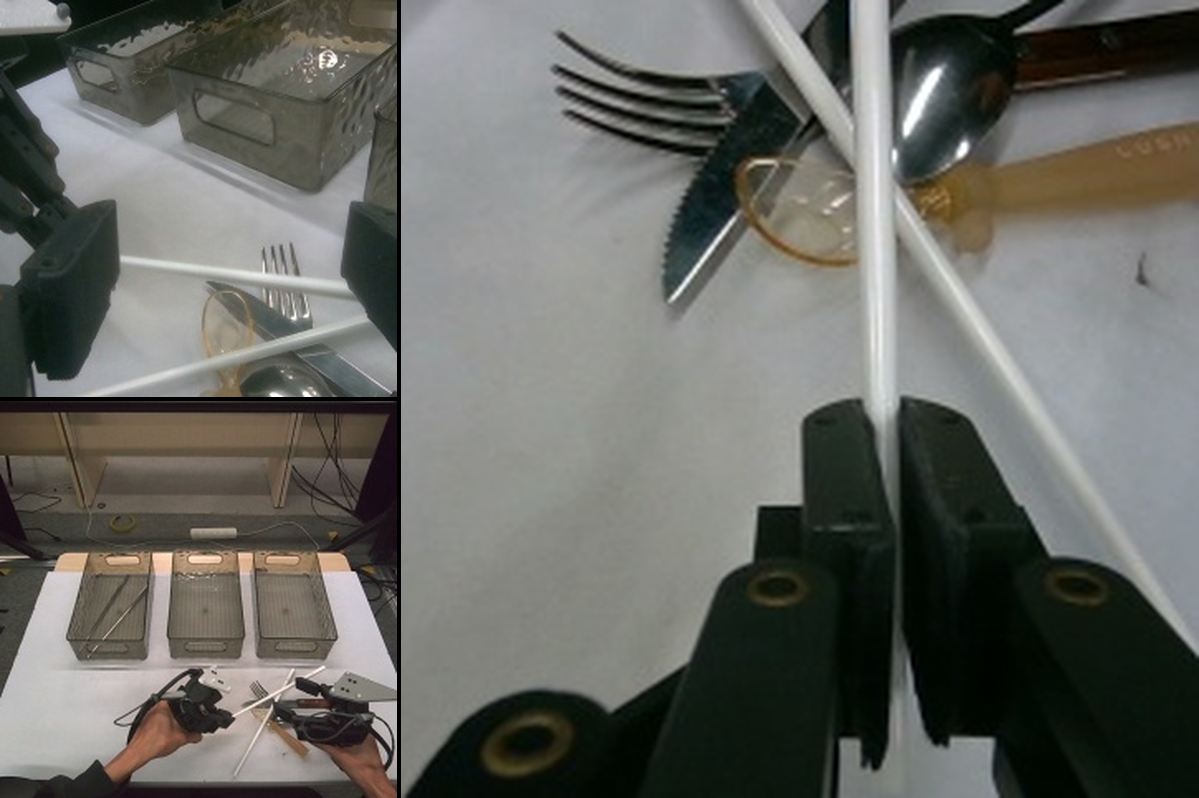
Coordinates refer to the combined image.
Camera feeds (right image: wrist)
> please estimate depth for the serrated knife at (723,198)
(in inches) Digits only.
6.6
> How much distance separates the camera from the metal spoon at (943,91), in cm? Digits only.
18.1
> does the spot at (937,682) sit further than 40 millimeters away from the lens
yes
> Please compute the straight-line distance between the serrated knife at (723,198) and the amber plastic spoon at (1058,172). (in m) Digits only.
0.077
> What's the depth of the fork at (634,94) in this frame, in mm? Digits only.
177
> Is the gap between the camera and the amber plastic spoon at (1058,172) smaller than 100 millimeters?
no
